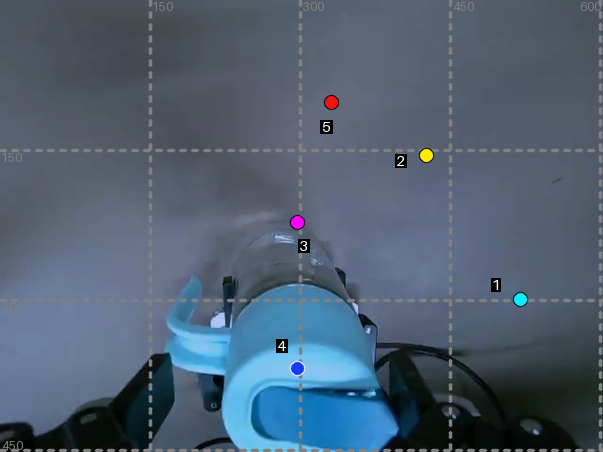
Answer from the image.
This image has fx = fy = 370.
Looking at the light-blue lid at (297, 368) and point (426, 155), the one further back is point (426, 155).
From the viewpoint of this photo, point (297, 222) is 31.8 centimetres away.
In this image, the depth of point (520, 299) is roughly 34.4 centimetres.
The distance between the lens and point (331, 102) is 29.3 centimetres.
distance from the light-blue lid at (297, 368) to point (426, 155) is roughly 23.3 centimetres
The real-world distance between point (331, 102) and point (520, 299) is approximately 25.4 centimetres.
